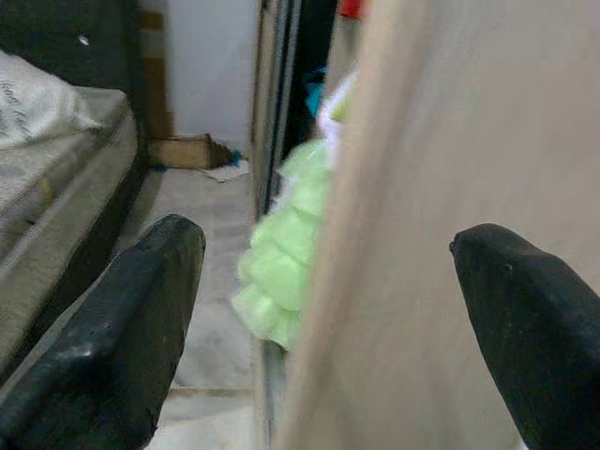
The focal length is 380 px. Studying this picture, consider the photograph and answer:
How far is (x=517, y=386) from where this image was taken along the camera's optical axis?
75 millimetres

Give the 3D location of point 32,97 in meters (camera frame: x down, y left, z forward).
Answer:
(-0.300, 0.646, 0.921)

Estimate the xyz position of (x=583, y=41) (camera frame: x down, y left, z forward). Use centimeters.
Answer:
(-7.9, -12.4, 16.8)

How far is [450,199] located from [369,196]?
0.047 meters

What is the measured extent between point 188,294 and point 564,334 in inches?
2.91

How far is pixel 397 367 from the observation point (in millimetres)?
300

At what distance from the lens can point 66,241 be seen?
87.8 cm

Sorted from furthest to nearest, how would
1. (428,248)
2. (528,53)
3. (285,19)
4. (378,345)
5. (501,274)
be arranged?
(285,19) > (378,345) > (428,248) > (528,53) > (501,274)

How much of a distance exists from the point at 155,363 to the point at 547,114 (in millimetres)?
204

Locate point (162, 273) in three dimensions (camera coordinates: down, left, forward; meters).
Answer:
(0.010, 0.025, 0.070)

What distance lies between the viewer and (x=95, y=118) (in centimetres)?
103.9

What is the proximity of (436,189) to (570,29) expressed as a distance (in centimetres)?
8.7

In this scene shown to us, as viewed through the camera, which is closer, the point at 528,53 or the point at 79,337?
the point at 79,337

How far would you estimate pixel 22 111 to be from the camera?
904mm

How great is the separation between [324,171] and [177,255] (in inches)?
22.15

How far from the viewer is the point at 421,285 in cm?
24.7

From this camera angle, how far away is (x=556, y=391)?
0.207 feet

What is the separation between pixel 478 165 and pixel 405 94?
61 mm

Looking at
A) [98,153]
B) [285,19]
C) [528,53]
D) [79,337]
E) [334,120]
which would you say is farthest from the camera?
[98,153]

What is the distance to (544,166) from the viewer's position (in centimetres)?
20.5

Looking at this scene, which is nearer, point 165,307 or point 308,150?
point 165,307

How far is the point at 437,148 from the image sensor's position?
188 millimetres
